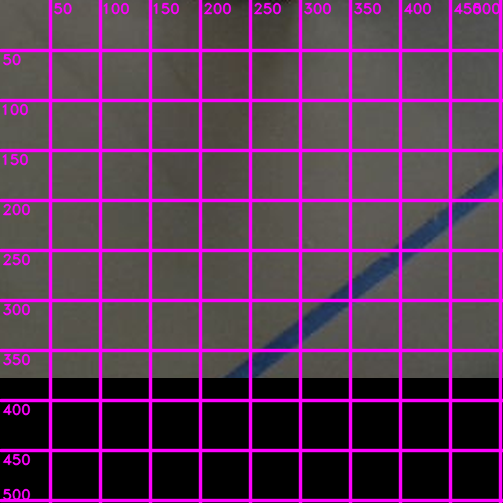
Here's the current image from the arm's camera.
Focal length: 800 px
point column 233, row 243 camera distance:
42.9 centimeters
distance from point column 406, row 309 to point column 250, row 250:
8.5 centimeters
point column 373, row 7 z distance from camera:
47.4 centimeters
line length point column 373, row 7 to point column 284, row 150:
10.4 centimeters
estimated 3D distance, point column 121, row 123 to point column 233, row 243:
9.5 centimeters
